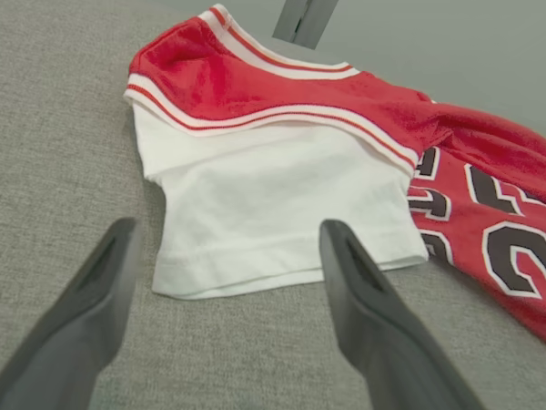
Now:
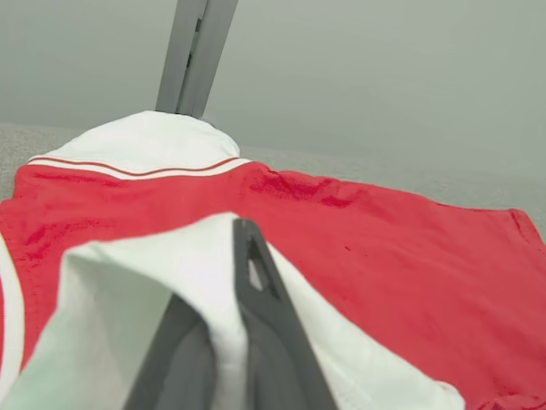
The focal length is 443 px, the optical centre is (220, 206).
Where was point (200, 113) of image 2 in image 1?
[313, 45]
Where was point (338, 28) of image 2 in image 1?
out of view
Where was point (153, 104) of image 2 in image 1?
[269, 36]
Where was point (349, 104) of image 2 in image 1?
[458, 68]
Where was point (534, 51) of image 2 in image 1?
out of view
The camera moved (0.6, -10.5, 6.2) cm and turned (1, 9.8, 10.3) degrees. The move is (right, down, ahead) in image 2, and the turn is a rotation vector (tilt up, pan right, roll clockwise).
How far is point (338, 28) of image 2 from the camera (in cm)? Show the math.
Match in image 1: out of view, so can't triangulate
Estimated depth ≈ 64.9 cm
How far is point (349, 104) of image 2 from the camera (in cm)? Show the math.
Match in image 1: (458, 68)
Lens distortion: small
Without the rotation = (458, 68) rotated by (-1, -9.8, -10.3) degrees = (342, 54)
Disparity in y = 54 - 104 = -50 px
Pixels from centre = 54 - 206 = -152 px
Depth = (focal length * move down - pixels from centre * move ahead) / disparity = (443 * (-10.5) - (-152) * 6.2) / (-50) = (-4651.5 - (-942.4)) / (-50) = -3709.1 / (-50) = 74.2 cm
